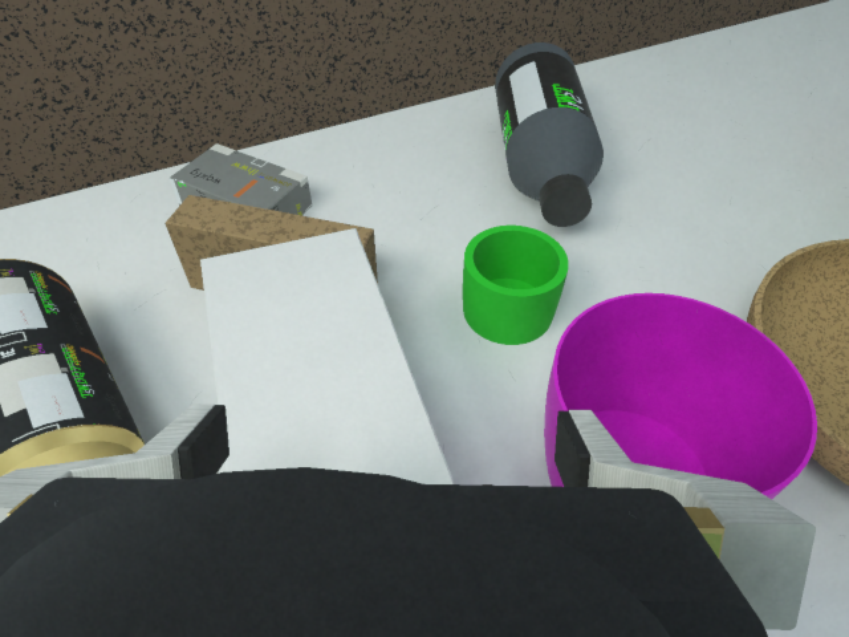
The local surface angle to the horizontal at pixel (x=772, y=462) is 85 deg.
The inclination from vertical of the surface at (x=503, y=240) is 0 deg.
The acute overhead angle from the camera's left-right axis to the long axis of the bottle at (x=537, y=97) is 90 deg.
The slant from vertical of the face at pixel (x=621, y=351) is 7 deg.
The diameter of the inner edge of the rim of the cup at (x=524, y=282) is 0.046 meters.
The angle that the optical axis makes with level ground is 49 deg.
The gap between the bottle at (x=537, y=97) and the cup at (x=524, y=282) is 0.033 meters.
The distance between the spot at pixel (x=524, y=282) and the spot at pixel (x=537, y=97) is 0.128 meters.
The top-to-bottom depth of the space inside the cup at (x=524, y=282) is 0.036 meters.
